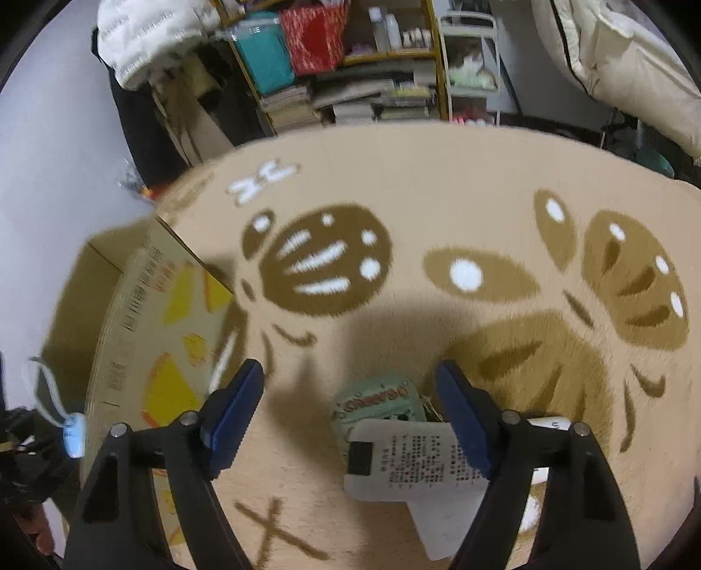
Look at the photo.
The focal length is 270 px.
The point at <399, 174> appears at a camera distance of 10.3 inches.
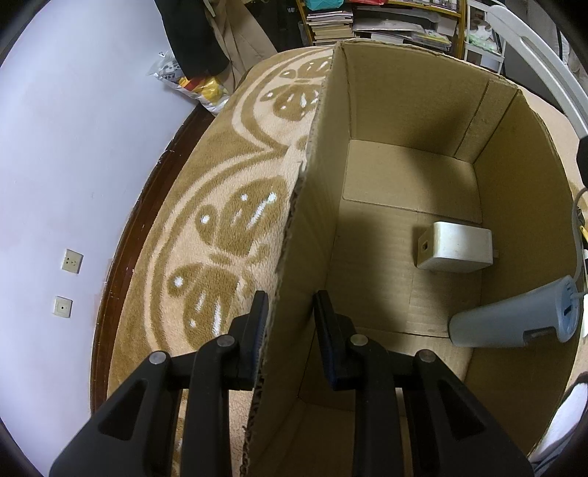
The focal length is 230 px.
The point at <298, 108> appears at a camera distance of 10.4 inches.
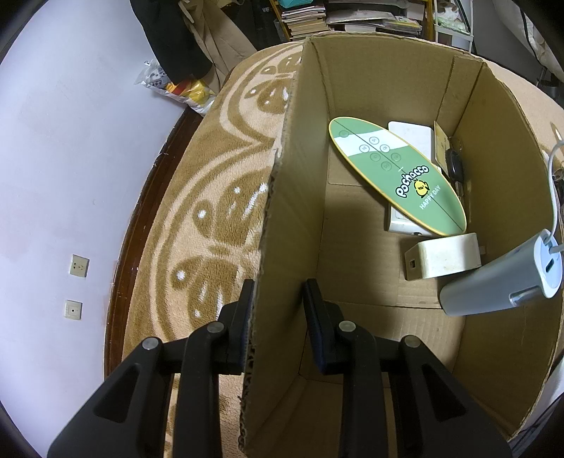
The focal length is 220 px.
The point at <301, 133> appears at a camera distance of 4.0 inches.
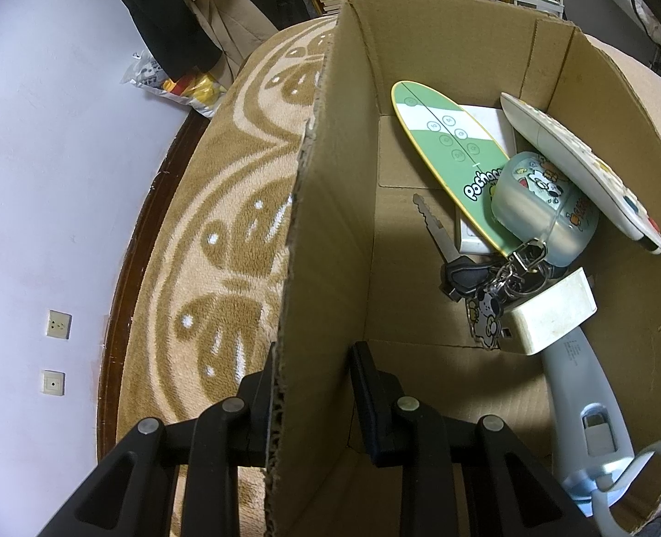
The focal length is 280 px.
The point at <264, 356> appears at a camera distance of 7.2 inches.
